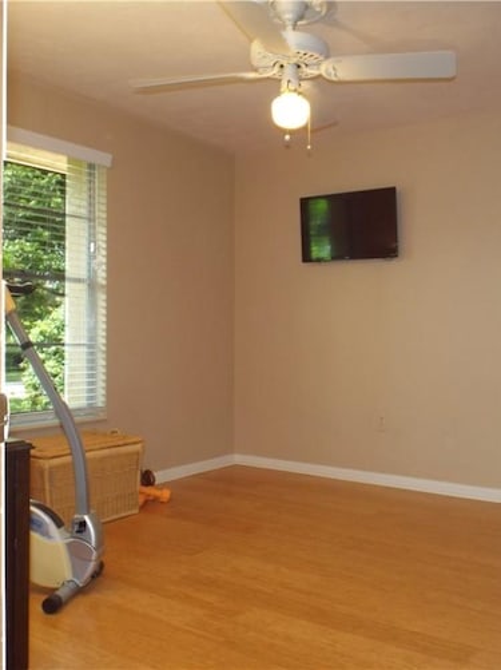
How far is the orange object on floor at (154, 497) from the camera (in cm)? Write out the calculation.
Edge pixels: (138, 496), (171, 497)
Actual size ≈ 20.8 cm
Size in the image = √((171 - 138)² + (497 - 496)²) = 33 px
Focal length ≈ 680 px
Distance from the camera = focal length × actual size / size in the image = 680 × 20.8 / 33 = 428.6 cm
